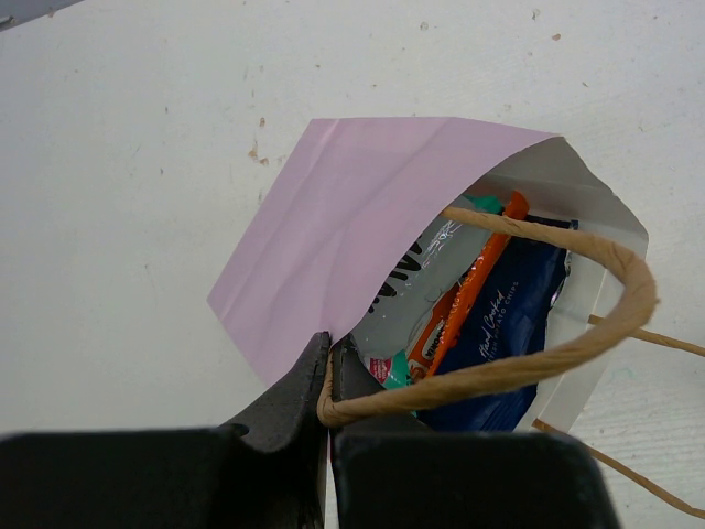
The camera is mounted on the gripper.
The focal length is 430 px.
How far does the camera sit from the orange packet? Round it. That's 22 centimeters.
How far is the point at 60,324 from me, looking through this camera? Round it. It's 39 centimeters away.
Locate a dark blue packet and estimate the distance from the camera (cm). 507,332, 22 centimeters
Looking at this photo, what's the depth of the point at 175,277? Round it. Somewhere near 38 centimeters.
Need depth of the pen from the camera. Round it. This photo doesn't show any pen.
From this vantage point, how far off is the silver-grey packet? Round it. It's 21 centimeters away.
